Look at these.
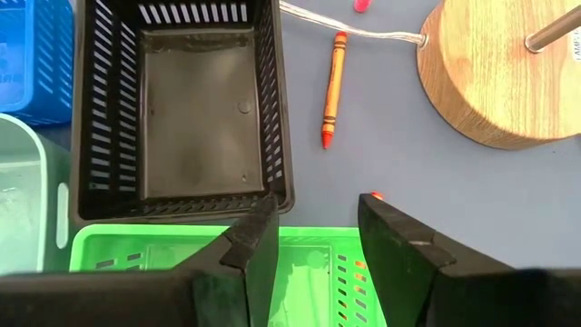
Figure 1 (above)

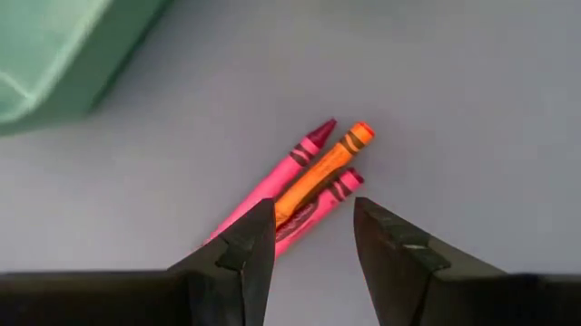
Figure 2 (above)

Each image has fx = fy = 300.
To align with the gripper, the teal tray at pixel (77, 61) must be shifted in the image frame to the right.
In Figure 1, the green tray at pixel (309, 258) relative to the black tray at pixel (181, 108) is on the right.
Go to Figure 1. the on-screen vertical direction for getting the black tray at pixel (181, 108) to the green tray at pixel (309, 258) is down
